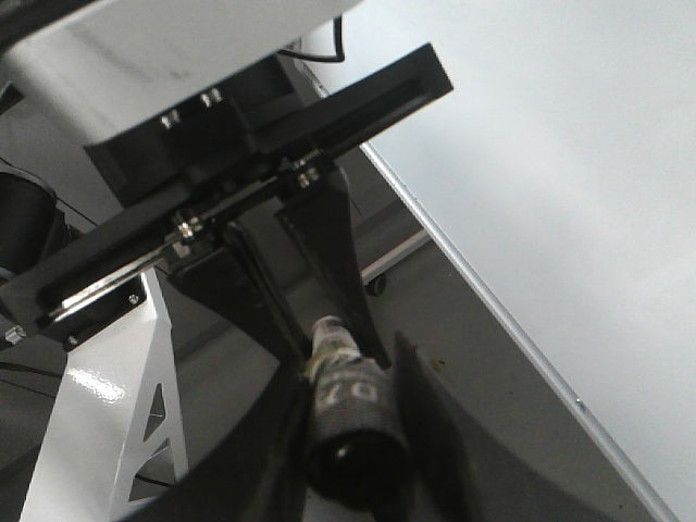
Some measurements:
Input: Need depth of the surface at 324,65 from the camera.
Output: 0.677 meters
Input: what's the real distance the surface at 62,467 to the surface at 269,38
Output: 0.553 meters
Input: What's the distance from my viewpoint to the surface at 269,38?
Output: 0.108 meters
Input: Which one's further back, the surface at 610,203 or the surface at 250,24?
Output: the surface at 610,203
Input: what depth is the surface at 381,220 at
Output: 1.412 meters
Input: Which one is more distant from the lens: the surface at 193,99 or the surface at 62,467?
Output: the surface at 62,467
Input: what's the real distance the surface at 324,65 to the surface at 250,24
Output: 0.602 meters
